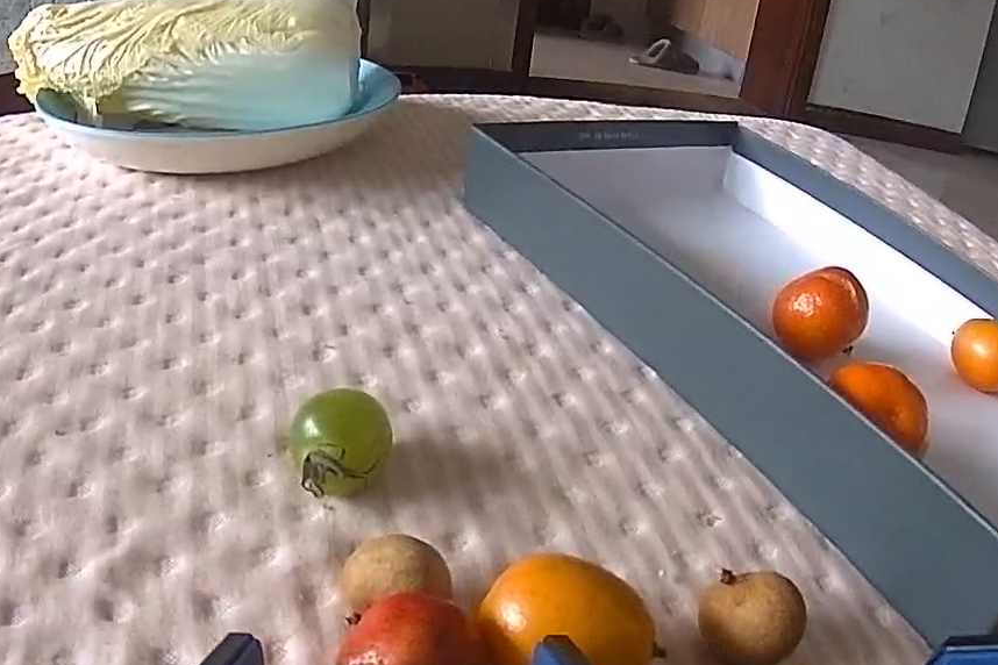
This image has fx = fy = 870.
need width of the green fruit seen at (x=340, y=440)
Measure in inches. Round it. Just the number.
1
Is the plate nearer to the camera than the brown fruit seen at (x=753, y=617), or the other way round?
brown fruit
